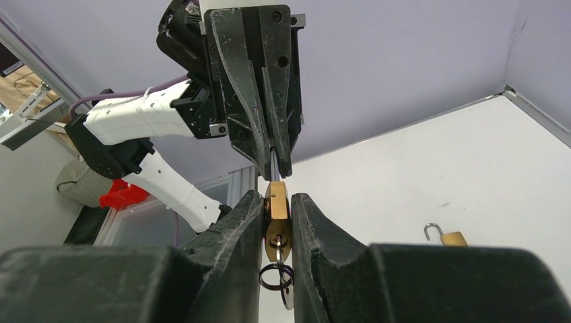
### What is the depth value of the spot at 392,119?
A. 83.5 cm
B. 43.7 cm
A

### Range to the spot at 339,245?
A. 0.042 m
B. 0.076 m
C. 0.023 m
B

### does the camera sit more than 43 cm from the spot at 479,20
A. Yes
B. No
A

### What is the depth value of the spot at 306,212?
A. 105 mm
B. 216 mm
A

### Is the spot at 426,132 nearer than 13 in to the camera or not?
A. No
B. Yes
A

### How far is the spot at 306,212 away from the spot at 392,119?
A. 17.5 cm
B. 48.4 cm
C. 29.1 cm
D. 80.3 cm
D

